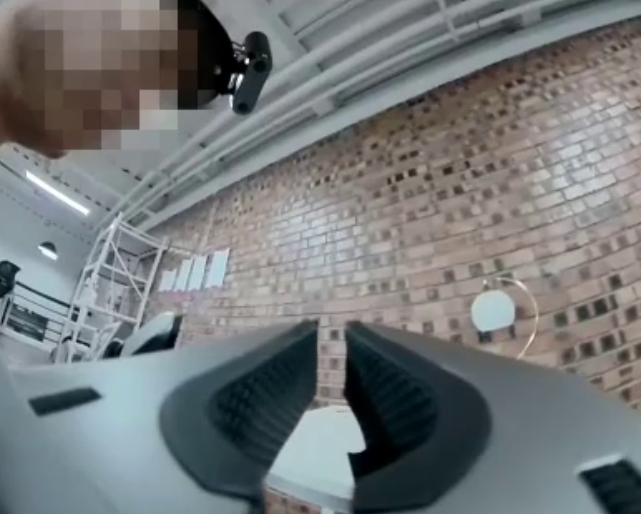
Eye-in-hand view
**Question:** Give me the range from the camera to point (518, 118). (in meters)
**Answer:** 0.87 meters

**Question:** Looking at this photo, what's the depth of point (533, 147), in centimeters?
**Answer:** 81 centimeters

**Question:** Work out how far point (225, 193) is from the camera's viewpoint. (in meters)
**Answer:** 2.28 meters

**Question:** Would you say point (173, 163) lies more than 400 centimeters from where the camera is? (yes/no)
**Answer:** no

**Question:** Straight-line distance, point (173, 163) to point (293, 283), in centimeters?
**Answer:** 204 centimeters

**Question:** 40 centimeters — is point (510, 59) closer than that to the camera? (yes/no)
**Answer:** no

